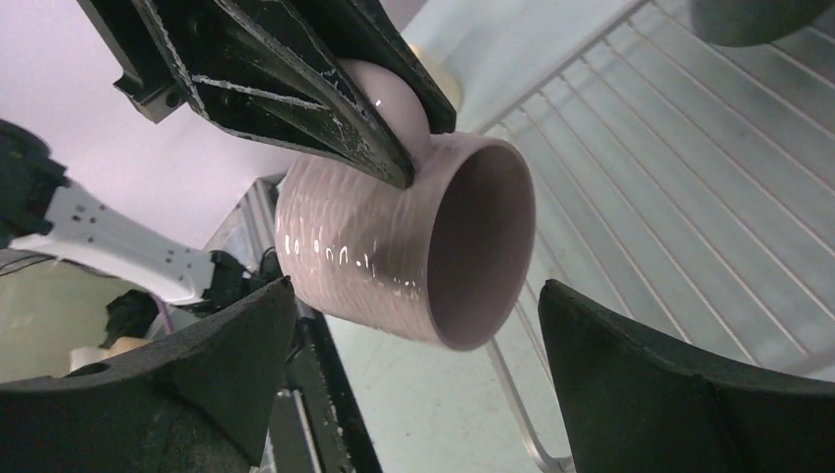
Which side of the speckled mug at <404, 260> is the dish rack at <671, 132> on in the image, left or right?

right

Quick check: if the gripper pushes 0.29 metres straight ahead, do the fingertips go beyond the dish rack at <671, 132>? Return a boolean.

true

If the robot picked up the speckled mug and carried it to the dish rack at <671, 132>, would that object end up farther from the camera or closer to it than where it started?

farther

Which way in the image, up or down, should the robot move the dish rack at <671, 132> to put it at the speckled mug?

down

